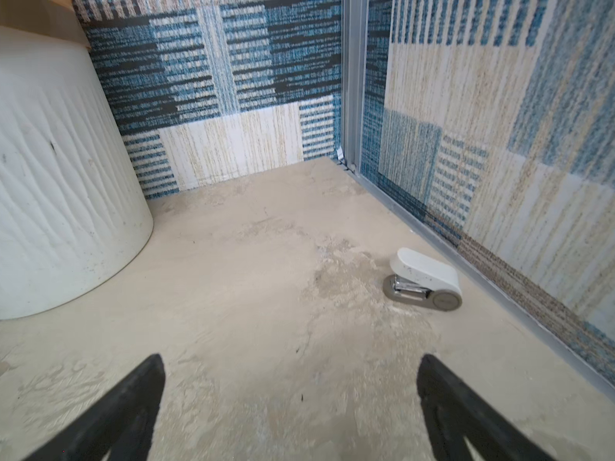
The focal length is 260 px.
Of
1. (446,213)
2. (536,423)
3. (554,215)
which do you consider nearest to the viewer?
(536,423)

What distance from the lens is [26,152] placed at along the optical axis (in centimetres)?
20.8

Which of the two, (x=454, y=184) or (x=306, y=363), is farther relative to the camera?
(x=454, y=184)

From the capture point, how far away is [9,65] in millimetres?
185

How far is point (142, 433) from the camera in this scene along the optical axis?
7.9 cm

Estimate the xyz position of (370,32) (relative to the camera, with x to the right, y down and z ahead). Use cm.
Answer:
(10.0, -30.2, 42.6)

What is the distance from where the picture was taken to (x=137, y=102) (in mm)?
397

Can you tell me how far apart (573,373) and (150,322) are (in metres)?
0.359

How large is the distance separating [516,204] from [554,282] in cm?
7.7

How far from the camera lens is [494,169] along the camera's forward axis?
29.1cm

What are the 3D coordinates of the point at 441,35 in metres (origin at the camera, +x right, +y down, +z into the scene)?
(0.152, -0.210, 0.306)

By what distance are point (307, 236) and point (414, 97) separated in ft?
0.773

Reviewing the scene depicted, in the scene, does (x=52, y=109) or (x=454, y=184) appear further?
(x=454, y=184)

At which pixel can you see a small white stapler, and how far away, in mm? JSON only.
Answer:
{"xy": [426, 275], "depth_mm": 238}

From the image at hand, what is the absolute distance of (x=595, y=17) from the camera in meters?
0.193

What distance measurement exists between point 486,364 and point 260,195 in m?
0.349

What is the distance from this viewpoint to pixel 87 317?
265 millimetres

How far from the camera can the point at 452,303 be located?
242 mm
